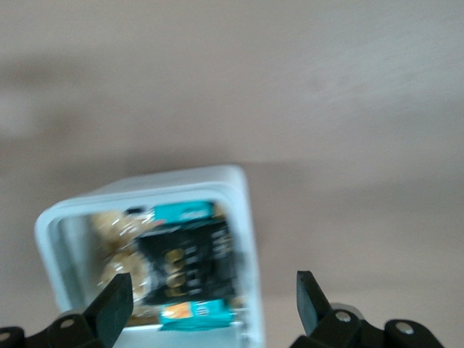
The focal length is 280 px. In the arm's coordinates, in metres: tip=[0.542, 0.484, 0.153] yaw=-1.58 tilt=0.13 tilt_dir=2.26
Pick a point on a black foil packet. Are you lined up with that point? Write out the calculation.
Black foil packet: pixel (189, 255)
Spot straight below the gripper: (223, 249)
Offset right in the image ≈ -0.024 m
Offset up in the image ≈ -0.006 m
Image right, in the arm's axes = (cos(yaw), sin(yaw)) = (cos(-1.58), sin(-1.58)) = (-0.009, -1.000)
Image up, in the arm's axes = (-sin(yaw), cos(yaw)) = (1.000, -0.009)
Move = offset right × image right + offset up × image up = -0.024 × (-0.009, -1.000) + (-0.006) × (1.000, -0.009) = (-0.006, 0.024) m
Goal = tip + move = (0.542, 0.484) + (-0.006, 0.024) = (0.536, 0.508) m
Distance to move = √((-0.006)² + 0.024²) = 0.025 m
Lined up (within 0.02 m)? 0.025 ≥ 0.02, so no
